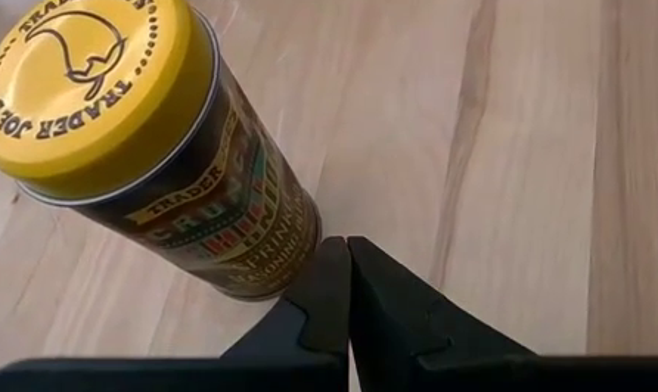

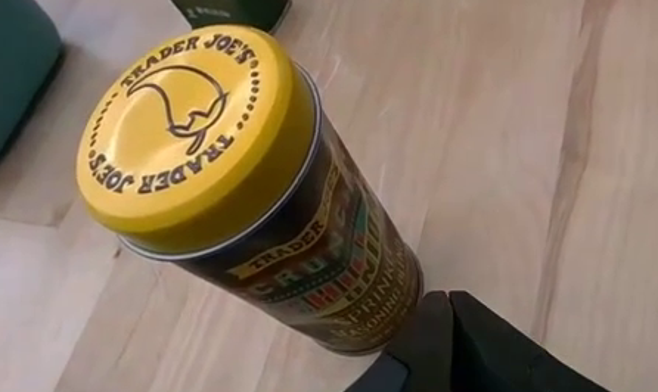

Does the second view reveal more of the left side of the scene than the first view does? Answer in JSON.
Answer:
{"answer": "yes"}
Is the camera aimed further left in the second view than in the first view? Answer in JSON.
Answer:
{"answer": "yes"}
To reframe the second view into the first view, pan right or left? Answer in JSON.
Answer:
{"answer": "right"}
